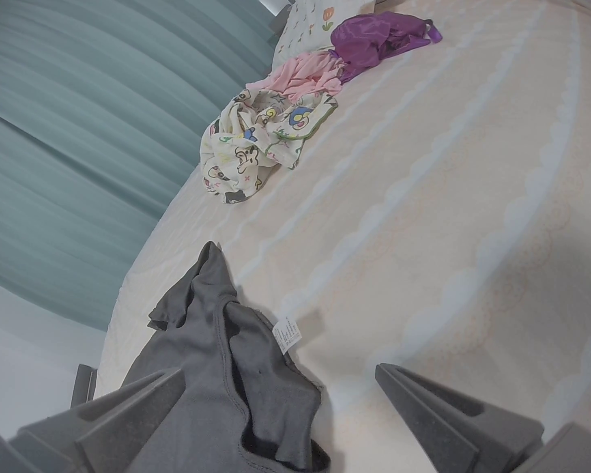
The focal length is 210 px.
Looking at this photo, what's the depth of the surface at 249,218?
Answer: The depth is 28.4 cm.
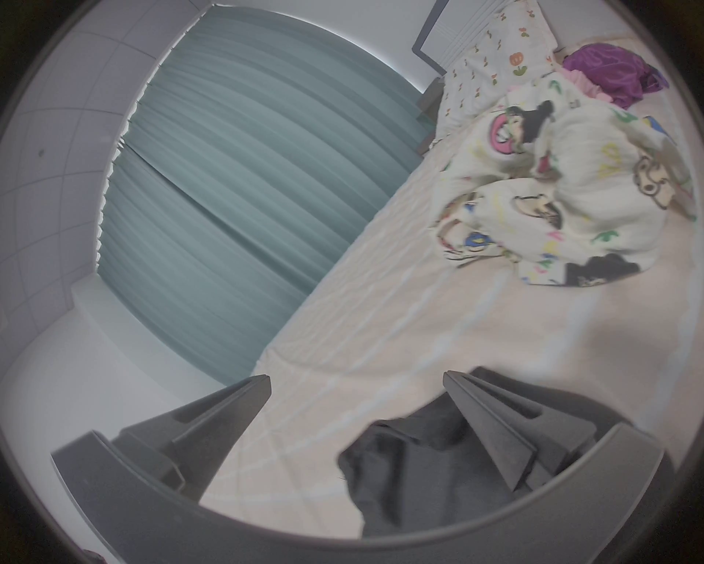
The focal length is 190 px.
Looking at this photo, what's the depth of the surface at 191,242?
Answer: The depth is 123.6 cm.
